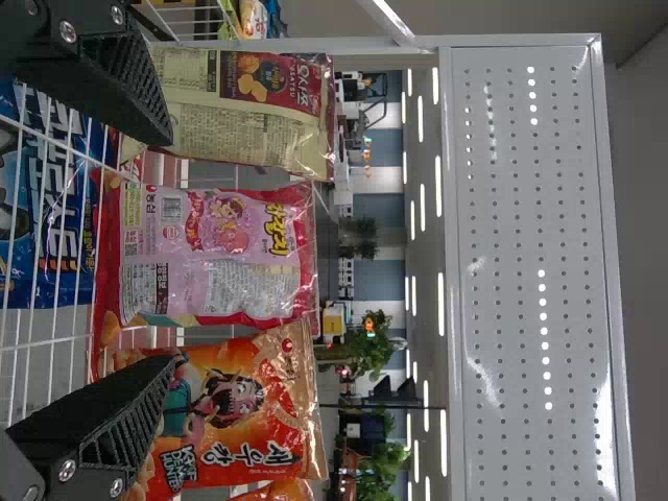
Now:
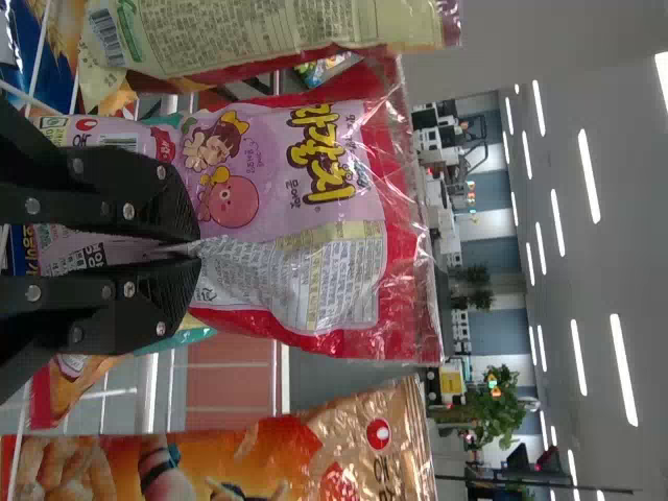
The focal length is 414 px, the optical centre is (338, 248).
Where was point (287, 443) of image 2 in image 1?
[242, 350]
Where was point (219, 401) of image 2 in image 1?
[197, 332]
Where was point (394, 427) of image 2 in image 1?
[295, 342]
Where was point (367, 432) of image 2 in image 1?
[282, 344]
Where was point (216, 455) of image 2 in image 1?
[208, 356]
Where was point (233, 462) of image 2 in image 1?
[216, 359]
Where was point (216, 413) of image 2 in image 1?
[196, 338]
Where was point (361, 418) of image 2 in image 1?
[279, 338]
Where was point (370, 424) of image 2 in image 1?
[283, 340]
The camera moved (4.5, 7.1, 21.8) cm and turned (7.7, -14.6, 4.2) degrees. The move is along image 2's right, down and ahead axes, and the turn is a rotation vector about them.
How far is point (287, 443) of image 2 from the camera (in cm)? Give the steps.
Same point in image 1: (242, 350)
Lens distortion: small
Corrected for the turn = (242, 350) rotated by (-7.7, 14.6, -4.2) degrees = (357, 411)
Disparity in x = 357 - 287 = 70 px
Pixels from centre = 357 - 338 = 19 px
Depth = (focal length · move right - pixels from centre · move ahead) / disparity = (414 · 4.5 - 19 · 21.8) / 70 = (1863 - 414.2) / 70 = 1448.8 / 70 = 20.7 cm
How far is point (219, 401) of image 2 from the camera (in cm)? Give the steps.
Same point in image 1: (197, 332)
Lens distortion: small
Corrected for the turn = (197, 332) rotated by (-7.7, 14.6, -4.2) degrees = (313, 393)
Disparity in x = 313 - 219 = 94 px
Pixels from centre = 313 - 338 = -25 px
Depth = (focal length · move right - pixels from centre · move ahead) / disparity = (414 · 4.5 - (-25) · 21.8) / 94 = (1863 - (-545)) / 94 = 2408 / 94 = 25.6 cm
